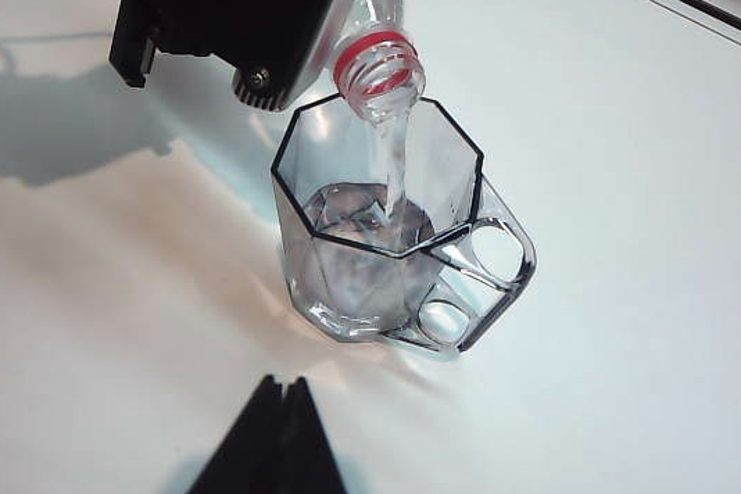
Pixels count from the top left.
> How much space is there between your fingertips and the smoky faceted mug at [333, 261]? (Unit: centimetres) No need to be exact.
14 cm
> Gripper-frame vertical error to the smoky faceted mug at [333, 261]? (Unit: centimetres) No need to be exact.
7 cm down
